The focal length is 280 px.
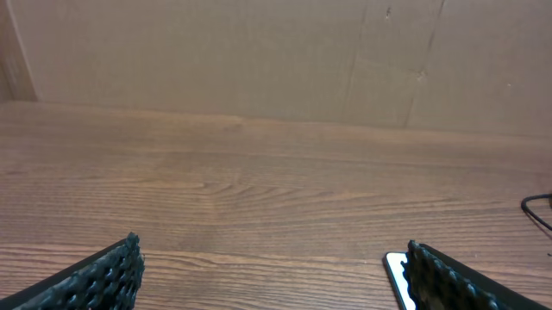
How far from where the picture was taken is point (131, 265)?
8.9 cm

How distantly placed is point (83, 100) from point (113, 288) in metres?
0.657

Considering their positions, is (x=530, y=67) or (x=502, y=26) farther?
(x=530, y=67)

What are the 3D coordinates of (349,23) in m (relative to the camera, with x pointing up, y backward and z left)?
(0.252, -0.530, -0.138)

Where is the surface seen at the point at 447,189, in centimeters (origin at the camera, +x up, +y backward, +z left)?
(-5.2, -43.2, -26.4)

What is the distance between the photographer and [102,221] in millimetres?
325

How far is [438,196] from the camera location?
41.3 cm

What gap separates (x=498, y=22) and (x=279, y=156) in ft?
1.629

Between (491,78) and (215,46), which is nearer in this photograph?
(215,46)

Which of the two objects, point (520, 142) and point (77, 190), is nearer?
point (77, 190)

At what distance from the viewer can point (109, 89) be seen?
58.7 centimetres

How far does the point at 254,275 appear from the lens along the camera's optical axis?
10.98 inches

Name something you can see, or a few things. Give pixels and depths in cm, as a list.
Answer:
- brown cardboard wall (276, 60): 56.2 cm

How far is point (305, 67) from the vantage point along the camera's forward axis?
570 mm

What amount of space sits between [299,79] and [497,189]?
1.300 ft

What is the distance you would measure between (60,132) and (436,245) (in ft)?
2.050

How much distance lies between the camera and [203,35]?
53.8 cm

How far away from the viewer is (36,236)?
30.0 cm
